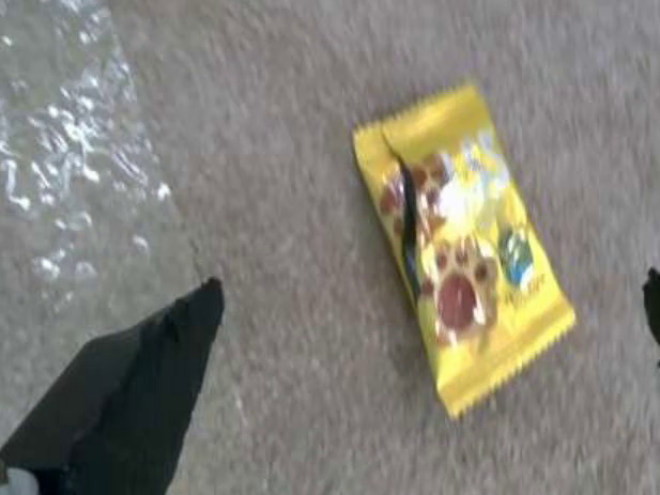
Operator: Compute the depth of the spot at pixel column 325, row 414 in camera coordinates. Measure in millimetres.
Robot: It's roughly 164 mm from the lens.
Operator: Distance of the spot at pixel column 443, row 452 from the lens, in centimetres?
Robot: I'd say 16.8 cm.
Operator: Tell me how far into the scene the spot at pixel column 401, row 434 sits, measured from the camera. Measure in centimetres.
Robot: Somewhere near 16.7 cm.
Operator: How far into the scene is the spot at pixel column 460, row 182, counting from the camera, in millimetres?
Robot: Roughly 170 mm from the viewpoint.
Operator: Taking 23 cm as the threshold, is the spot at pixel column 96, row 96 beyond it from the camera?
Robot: No
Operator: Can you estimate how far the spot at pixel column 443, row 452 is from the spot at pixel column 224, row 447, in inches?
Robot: I'd say 2.8 in.
